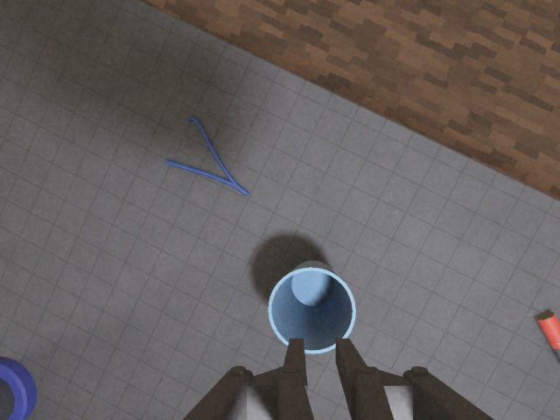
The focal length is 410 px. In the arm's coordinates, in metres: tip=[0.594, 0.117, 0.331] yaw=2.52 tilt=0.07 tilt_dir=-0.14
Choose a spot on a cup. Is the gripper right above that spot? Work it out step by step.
Cup: at (312, 307)
Where the gripper would land: (318, 244)
Offset right in the image ≈ -0.007 m
Offset up in the image ≈ -0.070 m
Image right, in the arm's axes = (cos(yaw), sin(yaw)) = (cos(2.52), sin(2.52)) = (-0.813, 0.582)
Image up, in the arm's axes = (-sin(yaw), cos(yaw)) = (-0.582, -0.813)
Move = offset right × image right + offset up × image up = -0.007 × (-0.813, 0.582) + (-0.070) × (-0.582, -0.813) = (0.046, 0.053) m
Target = tip + move = (0.594, 0.117) + (0.046, 0.053) = (0.640, 0.170) m
Distance to move = √(0.046² + 0.053²) = 0.070 m
Lined up (within 0.02 m)? 0.070 ≥ 0.02, so no
